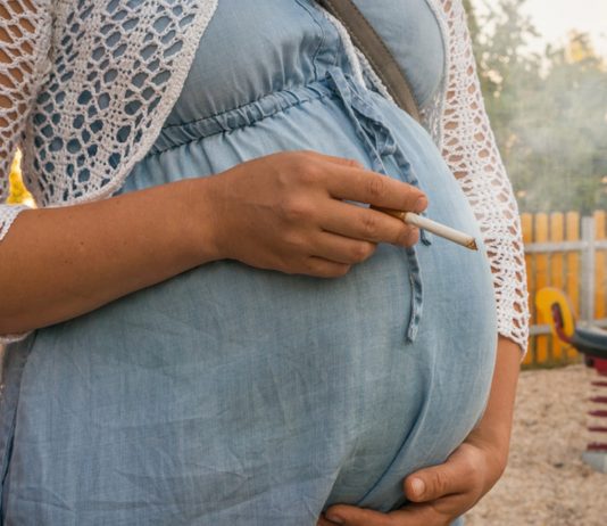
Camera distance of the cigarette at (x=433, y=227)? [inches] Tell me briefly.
Looks like 35.3 inches.

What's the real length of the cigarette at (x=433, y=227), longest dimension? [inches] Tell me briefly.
3.1 inches or so.

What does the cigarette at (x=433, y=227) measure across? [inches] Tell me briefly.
Somewhere near 0.3 inches.

